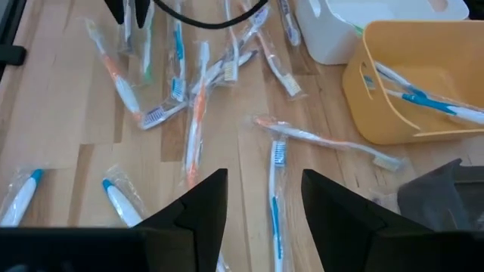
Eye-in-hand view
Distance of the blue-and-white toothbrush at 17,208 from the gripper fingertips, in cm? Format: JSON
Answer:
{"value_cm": 26.1}
